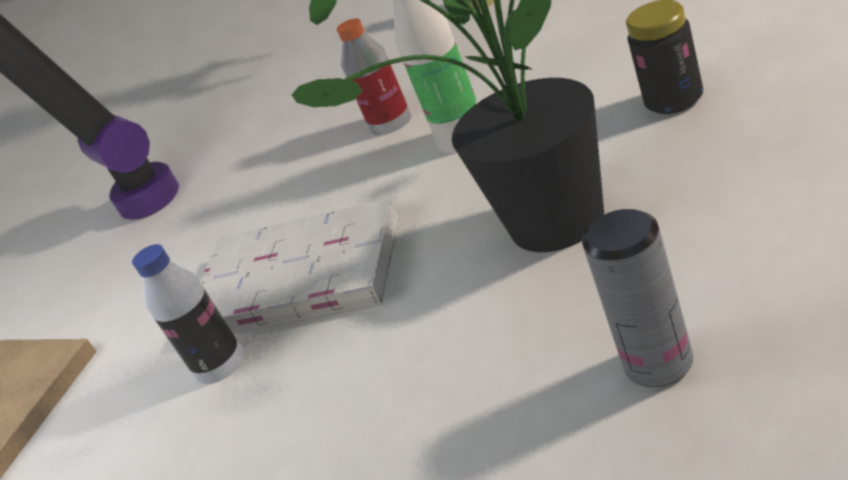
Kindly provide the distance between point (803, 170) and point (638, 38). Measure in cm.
20.9
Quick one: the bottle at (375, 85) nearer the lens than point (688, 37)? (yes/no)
No.
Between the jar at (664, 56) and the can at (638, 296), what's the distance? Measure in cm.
37.2
